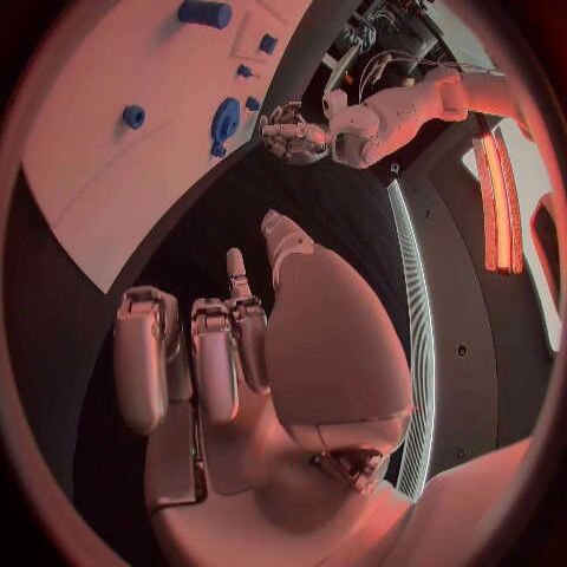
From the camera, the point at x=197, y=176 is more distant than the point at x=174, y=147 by 8.9 cm.
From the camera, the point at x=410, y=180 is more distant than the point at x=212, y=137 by 145.0 cm.
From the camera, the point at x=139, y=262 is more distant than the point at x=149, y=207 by 3.9 cm.
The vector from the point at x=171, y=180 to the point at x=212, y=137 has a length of 8.3 cm.
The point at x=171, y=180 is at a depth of 17.1 cm.
